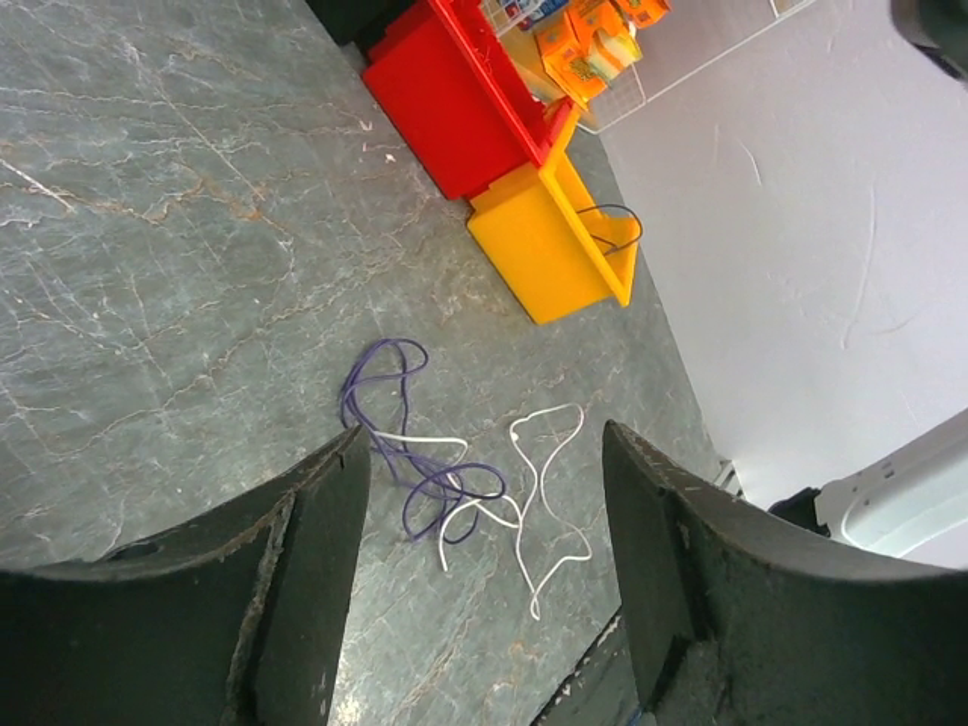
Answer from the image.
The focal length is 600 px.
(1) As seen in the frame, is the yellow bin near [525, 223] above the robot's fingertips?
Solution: yes
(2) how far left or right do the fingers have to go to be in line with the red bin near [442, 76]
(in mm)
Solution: left by 28mm
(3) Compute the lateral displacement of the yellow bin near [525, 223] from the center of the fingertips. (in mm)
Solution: right by 27mm
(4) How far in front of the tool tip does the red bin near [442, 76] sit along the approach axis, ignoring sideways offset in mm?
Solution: about 298mm
